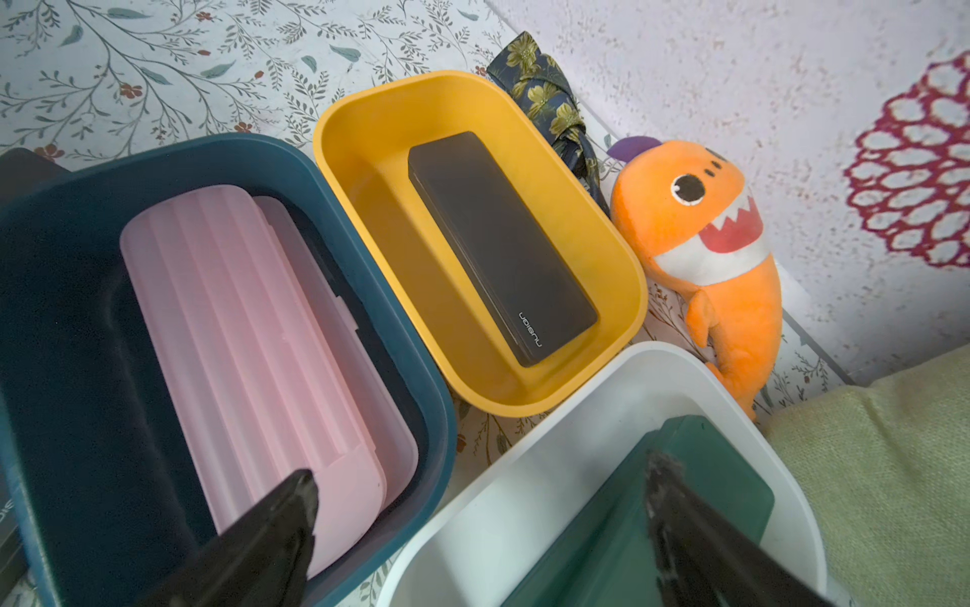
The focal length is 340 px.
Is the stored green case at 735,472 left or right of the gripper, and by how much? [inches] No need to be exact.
Right 6 inches.
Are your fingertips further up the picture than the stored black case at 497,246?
No.
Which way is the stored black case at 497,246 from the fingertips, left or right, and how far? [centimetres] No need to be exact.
Right 1 centimetre.
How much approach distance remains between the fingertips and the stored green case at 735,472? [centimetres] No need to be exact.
9 centimetres.
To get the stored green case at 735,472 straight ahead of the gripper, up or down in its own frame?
You'd move down.
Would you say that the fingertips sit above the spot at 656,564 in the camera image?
Yes.
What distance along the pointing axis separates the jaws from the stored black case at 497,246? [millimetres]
197 millimetres.
